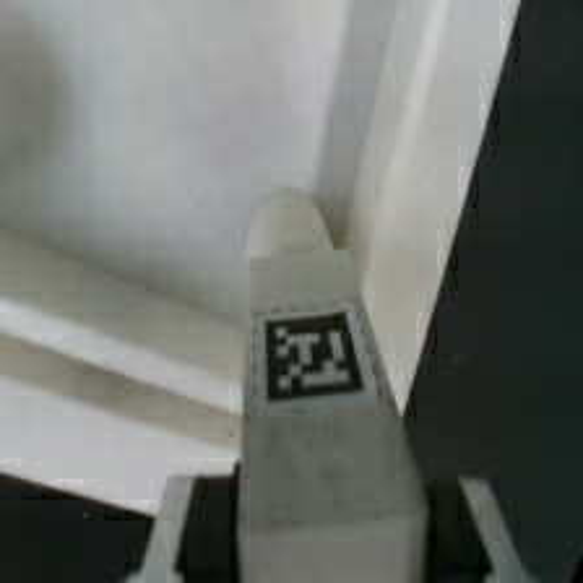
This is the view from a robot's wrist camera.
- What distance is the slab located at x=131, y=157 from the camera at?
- The slab located at x=131, y=157 sits about 142 millimeters away.
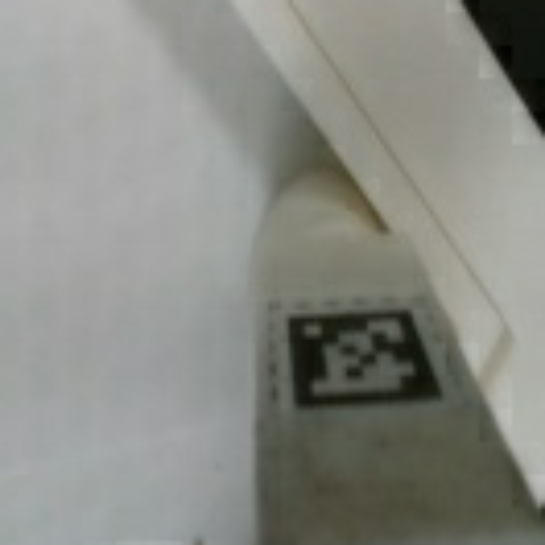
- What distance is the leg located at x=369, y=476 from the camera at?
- The leg located at x=369, y=476 sits about 72 millimeters away.
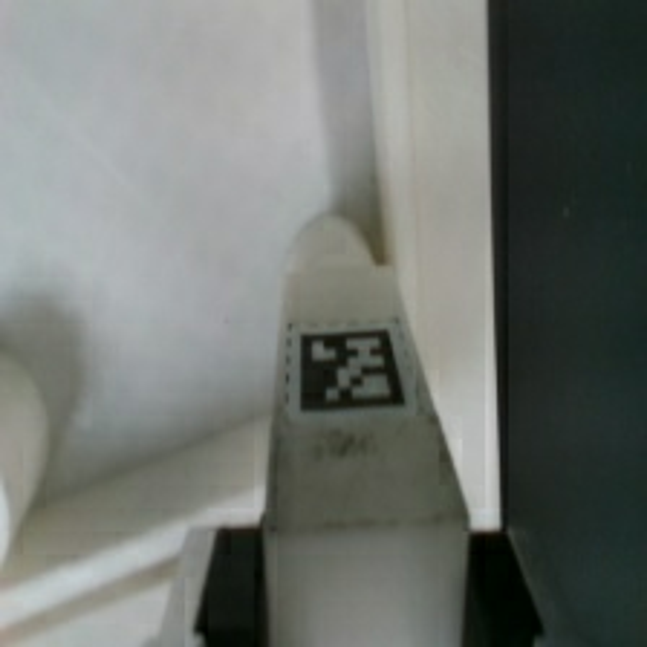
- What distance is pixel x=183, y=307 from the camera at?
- Pixel x=183, y=307 sits about 153 millimeters away.
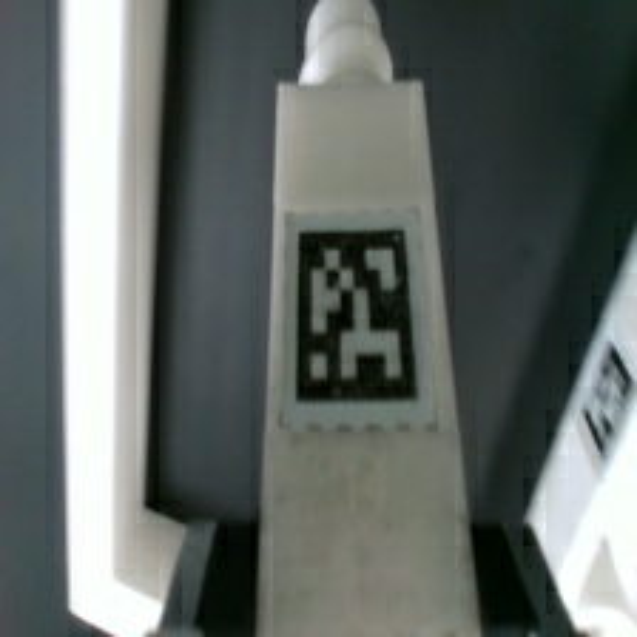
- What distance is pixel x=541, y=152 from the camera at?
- Pixel x=541, y=152 sits about 167 millimeters away.
